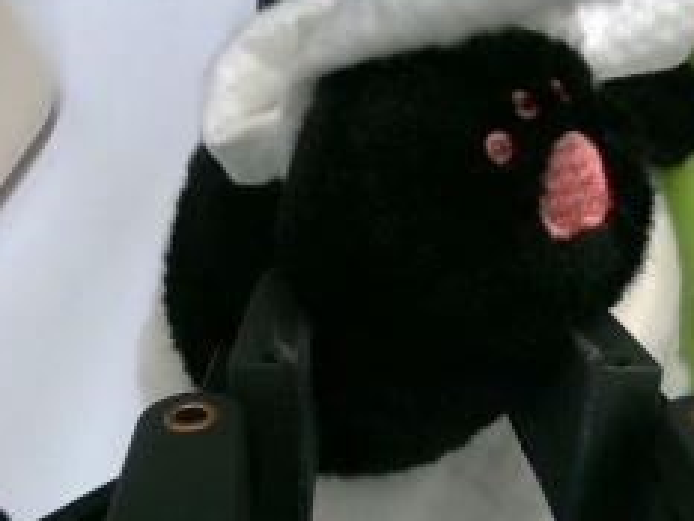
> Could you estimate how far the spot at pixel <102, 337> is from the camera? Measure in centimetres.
Approx. 24.3 cm
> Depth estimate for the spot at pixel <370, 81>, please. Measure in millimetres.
Approx. 74 mm
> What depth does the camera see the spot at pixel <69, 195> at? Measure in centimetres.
Approx. 27.8 cm
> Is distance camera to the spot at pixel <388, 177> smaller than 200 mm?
Yes
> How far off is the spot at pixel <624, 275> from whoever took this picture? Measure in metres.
Approx. 0.077 m
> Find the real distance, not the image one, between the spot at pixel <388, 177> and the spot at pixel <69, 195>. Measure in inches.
Approx. 9.4 in
